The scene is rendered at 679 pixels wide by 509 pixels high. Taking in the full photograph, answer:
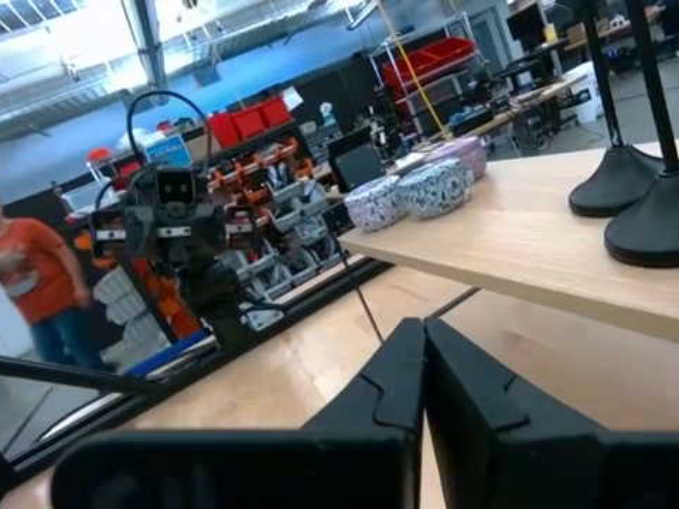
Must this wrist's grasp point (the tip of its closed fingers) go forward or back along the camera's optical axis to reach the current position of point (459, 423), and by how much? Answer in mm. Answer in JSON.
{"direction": "back", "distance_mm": 37}

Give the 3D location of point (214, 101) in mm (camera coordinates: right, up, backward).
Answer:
(-1289, 1595, -4854)

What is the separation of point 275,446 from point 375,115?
5.209 m

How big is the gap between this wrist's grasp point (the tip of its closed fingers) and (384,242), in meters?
0.304

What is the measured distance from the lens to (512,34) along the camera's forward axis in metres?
4.903

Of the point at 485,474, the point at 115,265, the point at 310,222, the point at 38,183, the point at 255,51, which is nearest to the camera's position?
the point at 485,474

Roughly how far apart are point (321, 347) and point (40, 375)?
39.5 centimetres

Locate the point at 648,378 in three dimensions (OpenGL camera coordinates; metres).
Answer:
(0.232, -0.093, -0.322)

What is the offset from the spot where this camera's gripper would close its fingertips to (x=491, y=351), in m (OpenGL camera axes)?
(0.133, -0.078, -0.336)

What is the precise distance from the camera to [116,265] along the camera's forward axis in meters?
2.759

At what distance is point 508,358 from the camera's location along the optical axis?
42.1 centimetres

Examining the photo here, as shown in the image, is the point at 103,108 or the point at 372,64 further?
the point at 372,64

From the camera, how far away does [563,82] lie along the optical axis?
9.372ft

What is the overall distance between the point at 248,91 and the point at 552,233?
5.032 m

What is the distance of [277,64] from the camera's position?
15.979 ft

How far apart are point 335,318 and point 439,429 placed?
621mm

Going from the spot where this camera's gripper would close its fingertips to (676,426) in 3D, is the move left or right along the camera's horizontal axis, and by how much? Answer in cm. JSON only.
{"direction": "right", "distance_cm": 20.0}

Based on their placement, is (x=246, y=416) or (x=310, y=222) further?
(x=310, y=222)

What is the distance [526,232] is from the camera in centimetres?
28.3

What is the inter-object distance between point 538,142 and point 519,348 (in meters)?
2.944

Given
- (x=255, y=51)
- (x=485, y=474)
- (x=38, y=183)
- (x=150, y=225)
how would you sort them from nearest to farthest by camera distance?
(x=485, y=474) < (x=150, y=225) < (x=38, y=183) < (x=255, y=51)

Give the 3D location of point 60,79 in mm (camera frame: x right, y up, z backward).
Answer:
(-2532, 1590, -4337)

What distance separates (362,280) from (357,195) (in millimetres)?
361

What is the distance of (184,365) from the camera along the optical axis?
746 millimetres

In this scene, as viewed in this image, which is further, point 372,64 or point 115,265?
point 372,64

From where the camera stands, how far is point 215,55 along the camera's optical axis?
4699mm

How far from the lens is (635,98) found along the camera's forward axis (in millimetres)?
4515
